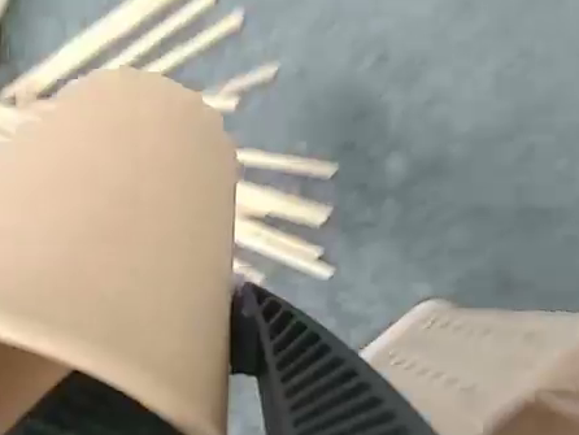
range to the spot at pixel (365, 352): 32 cm
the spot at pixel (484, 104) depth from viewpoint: 35 cm
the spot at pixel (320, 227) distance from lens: 33 cm
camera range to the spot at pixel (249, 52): 34 cm
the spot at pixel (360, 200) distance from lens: 34 cm
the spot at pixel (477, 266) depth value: 34 cm
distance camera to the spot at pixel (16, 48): 33 cm
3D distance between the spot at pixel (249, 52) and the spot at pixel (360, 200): 11 cm
